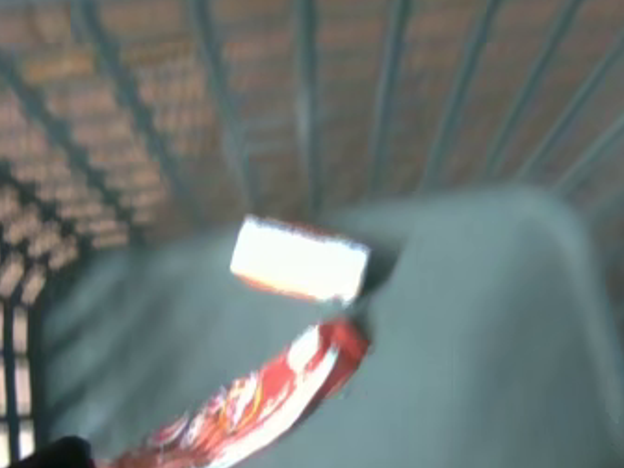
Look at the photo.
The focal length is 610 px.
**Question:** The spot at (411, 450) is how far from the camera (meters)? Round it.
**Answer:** 0.36 m

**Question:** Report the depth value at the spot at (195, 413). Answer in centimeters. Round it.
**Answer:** 37 cm

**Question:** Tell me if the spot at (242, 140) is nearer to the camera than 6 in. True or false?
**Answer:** false

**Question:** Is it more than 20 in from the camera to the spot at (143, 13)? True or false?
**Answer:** false

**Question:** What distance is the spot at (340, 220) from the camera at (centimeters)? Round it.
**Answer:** 40 cm

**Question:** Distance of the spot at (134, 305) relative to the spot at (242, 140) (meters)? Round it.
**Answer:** 0.15 m

